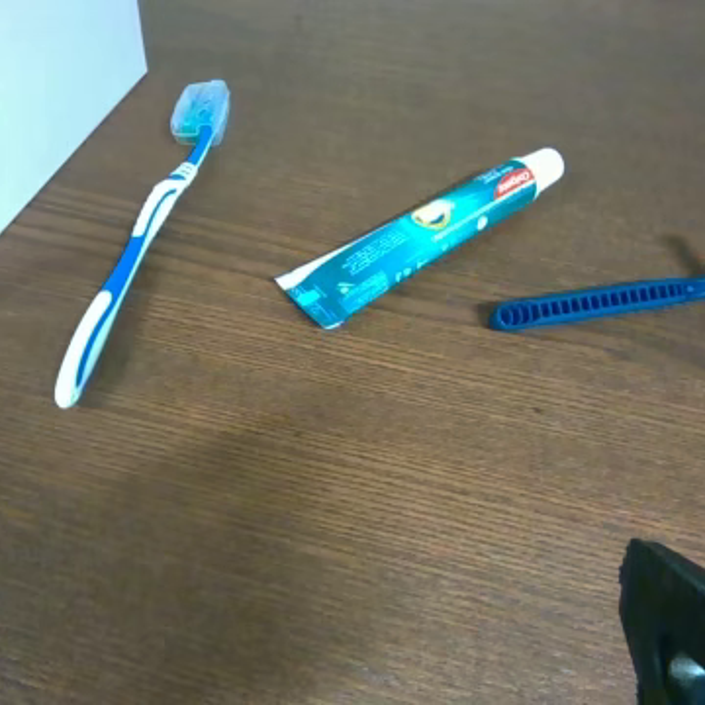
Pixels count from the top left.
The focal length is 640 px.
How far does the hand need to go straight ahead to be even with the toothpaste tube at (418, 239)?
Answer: Approximately 186 mm.
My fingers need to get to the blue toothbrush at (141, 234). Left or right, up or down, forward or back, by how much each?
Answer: 60 mm to the left, 5 mm up and 188 mm forward.
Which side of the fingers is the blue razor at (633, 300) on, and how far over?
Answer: 142 mm to the right.
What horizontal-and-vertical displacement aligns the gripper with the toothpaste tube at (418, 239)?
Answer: 54 mm to the right and 4 mm up.
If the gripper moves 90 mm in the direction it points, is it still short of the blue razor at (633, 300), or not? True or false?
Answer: True.
